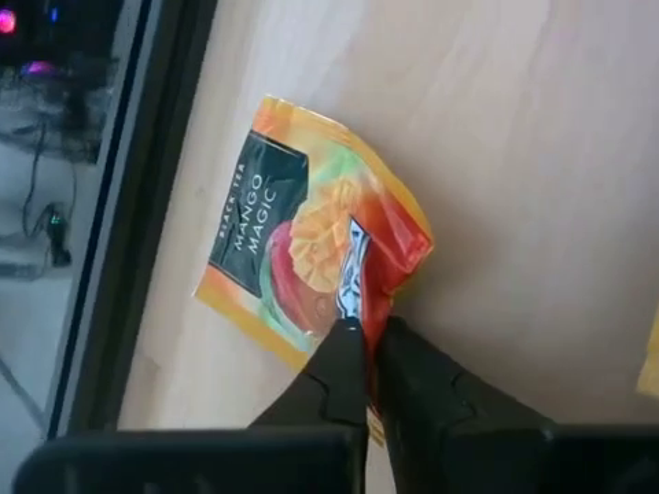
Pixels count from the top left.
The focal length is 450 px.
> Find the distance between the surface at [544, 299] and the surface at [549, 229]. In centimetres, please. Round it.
1
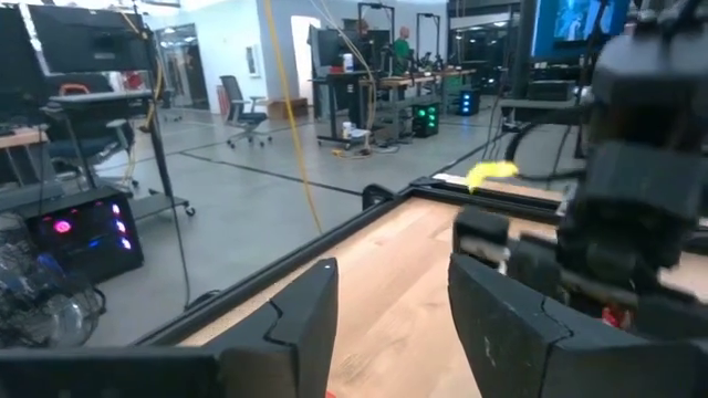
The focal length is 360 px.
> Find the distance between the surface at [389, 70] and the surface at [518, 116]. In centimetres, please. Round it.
399
